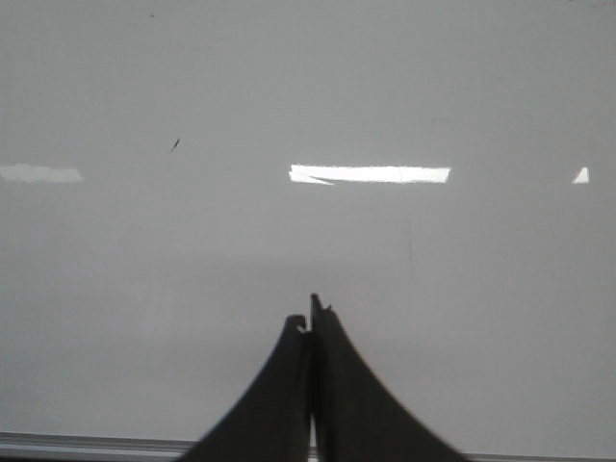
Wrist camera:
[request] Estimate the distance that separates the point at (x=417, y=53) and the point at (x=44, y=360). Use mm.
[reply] 364 mm
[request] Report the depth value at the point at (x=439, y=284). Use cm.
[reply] 34.3 cm or so.
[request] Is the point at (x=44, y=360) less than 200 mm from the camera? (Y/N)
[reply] N.
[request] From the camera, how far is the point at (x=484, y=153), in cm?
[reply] Roughly 34.7 cm from the viewpoint.
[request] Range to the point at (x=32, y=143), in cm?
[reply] Close to 36.9 cm.
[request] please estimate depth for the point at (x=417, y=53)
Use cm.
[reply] It's roughly 35.2 cm from the lens.
